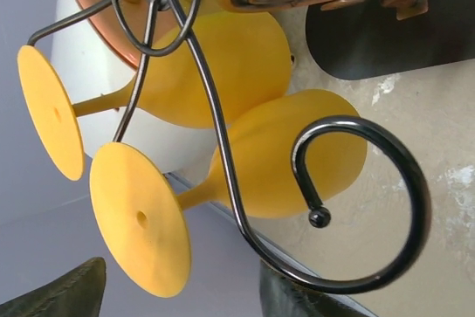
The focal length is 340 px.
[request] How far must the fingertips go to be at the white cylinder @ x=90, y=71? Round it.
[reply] ~25 centimetres
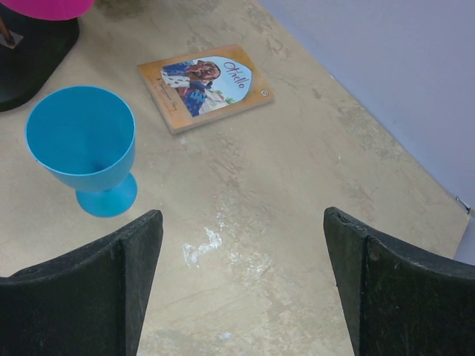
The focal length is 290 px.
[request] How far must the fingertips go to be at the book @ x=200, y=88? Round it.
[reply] ~38 centimetres
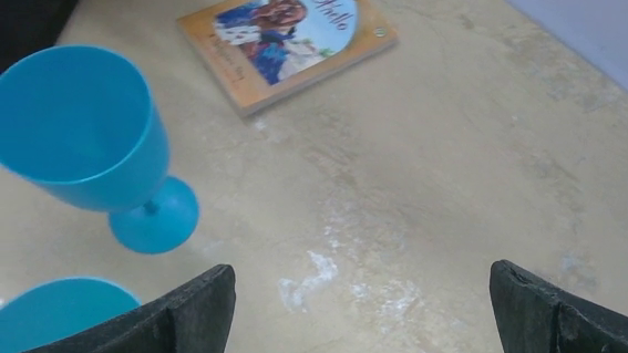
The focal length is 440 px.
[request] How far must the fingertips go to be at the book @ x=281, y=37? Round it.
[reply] ~38 centimetres
